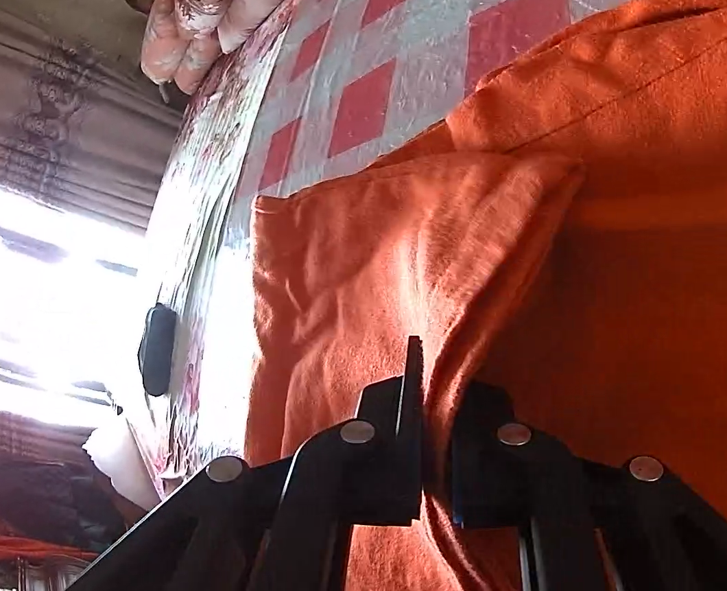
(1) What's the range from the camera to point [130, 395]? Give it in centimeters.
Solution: I'd say 151.4 cm.
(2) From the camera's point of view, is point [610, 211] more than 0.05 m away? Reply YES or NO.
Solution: YES.
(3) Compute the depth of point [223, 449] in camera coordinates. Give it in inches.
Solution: About 13.4 in.
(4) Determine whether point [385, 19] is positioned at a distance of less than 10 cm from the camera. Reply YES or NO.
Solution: NO.
